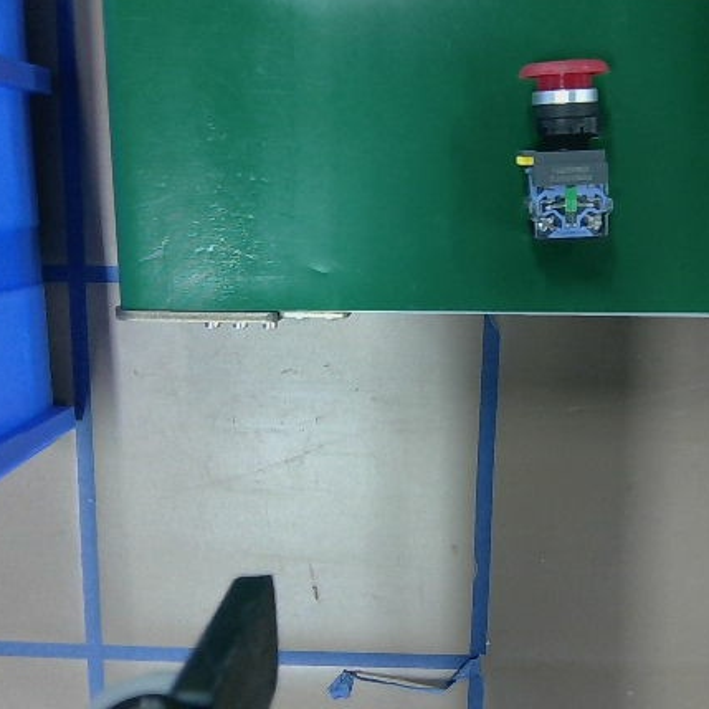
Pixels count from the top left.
**What's the lateral misalignment of the red-capped button relative to the jaws (mm)?**
Roughly 37 mm to the right.

**Up or down in the image to point at the red-capped button?**
That's a move up.

**Can you tell how far the red-capped button is from the camera (mm)?**
Roughly 352 mm from the viewpoint.

